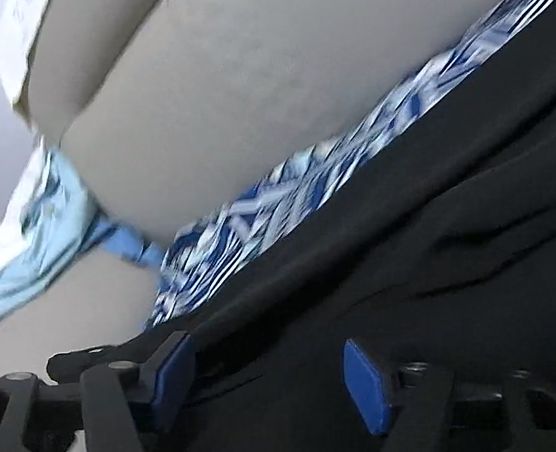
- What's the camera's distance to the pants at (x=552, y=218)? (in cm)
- 16.8cm
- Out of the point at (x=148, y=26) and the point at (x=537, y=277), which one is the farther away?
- the point at (x=148, y=26)
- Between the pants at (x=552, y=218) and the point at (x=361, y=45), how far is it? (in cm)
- 28.1cm
